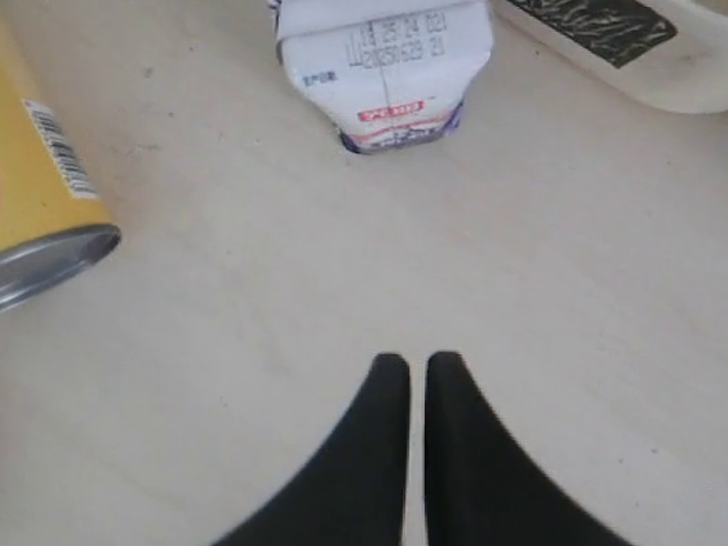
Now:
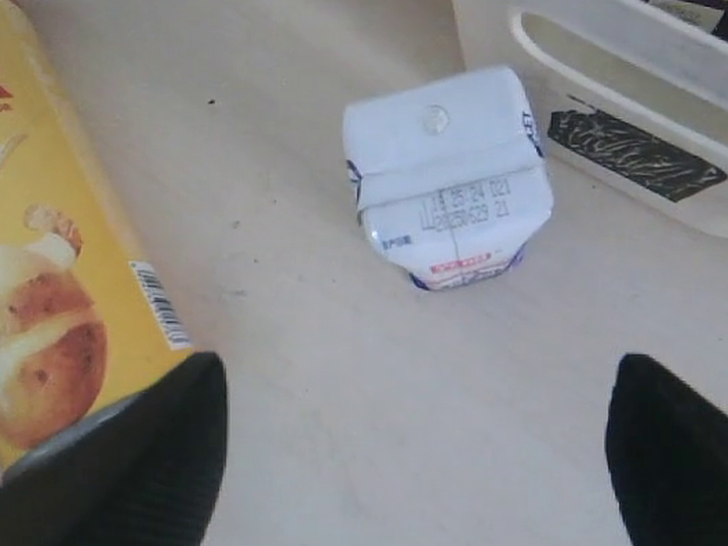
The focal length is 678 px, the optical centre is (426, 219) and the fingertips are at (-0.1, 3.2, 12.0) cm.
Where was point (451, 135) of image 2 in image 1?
out of view
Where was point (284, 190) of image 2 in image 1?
[203, 37]
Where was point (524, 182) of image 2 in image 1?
[463, 18]
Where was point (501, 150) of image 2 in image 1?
out of view
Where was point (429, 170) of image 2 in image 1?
out of view
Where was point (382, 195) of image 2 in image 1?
[304, 23]
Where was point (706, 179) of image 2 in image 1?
[653, 37]
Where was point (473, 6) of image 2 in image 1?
out of view
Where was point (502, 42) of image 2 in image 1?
out of view
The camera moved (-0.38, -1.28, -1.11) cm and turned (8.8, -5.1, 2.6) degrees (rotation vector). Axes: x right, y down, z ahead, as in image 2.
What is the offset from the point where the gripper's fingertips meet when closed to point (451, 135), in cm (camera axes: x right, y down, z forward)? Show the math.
In image 1: out of view, so can't triangulate
Estimated depth ≈ 17.0 cm
Right of the camera = (x - centre x) · depth / focal length = (451 - 426) · 17.0 / 678 = 0.6 cm
Down from the camera = (y - centre y) · depth / focal length = (135 - 219) · 17.0 / 678 = -2.1 cm
Offset = (right, down, depth) - fingertips = (0.6, -2.1, 17.0) - (-0.1, 3.2, 12.0) = (0.7, -5.3, 5.0) cm
Would the fingertips close on that exact spot? no
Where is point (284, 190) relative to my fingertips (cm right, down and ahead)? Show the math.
In image 1: (203, 37)
Lens distortion: small
Without the rotation = (203, 37) rotated by (-8.8, 5.1, -2.6) degrees = (268, 156)
Disparity in y = 156 - 190 = -34 px
Pixels from centre = 156 - 219 = -63 px
Depth = (focal length · move down - pixels from centre · move ahead) / disparity = (678 · (-1.28) - (-63) · (-1.11)) / (-34) = (-867.84 - 69.93) / (-34) = -937.77 / (-34) = 27.6 cm
Right of the camera = (x - centre x) · depth / focal length = (284 - 426) · 27.6 / 678 = -5.8 cm
Down from the camera = (y - centre y) · depth / focal length = (190 - 219) · 27.6 / 678 = -1.2 cm
Offset = (right, down, depth) - fingertips = (-5.8, -1.2, 27.6) - (-0.1, 3.2, 12.0) = (-5.7, -4.4, 15.6) cm
Would the fingertips close on that exact spot? no
